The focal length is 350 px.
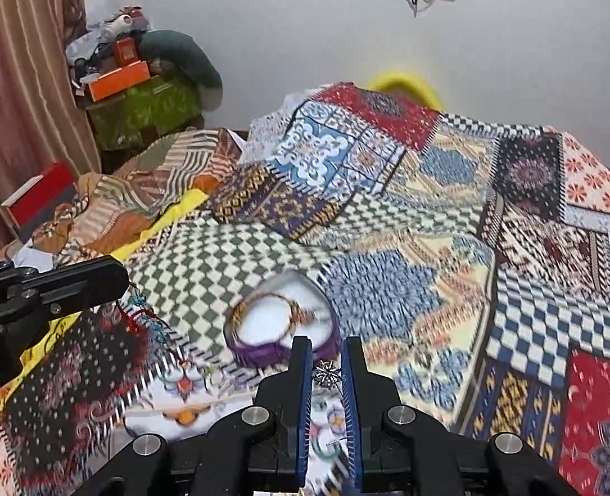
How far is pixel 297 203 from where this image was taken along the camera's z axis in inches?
20.64

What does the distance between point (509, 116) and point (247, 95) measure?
3.900 feet

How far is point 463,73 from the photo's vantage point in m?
1.107

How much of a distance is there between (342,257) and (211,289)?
147mm

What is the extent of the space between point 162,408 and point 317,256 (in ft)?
0.755

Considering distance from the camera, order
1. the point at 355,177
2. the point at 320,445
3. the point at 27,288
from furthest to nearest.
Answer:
1. the point at 355,177
2. the point at 320,445
3. the point at 27,288

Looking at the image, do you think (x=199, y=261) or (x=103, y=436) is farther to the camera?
(x=199, y=261)

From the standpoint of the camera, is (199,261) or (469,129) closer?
(199,261)

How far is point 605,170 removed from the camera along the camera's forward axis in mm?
475

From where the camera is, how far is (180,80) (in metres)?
1.485

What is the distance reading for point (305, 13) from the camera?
1.196 m

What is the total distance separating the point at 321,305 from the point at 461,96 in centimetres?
123.1

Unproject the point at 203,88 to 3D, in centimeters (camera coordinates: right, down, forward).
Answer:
(-53.3, -83.0, 162.2)

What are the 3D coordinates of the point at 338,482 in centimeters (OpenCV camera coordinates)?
(1.9, 14.3, 17.8)

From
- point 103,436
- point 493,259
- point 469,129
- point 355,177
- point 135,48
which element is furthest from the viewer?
point 135,48

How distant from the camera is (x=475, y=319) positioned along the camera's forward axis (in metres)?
0.256

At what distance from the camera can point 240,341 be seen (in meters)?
0.293

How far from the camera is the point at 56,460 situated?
0.210 meters

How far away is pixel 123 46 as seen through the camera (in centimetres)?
114.6

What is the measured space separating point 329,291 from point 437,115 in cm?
57.6

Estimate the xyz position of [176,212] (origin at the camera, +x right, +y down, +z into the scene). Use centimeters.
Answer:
(-23.1, -6.4, 59.3)

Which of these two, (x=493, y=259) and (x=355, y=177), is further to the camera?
(x=355, y=177)

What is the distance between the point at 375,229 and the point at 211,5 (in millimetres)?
1495
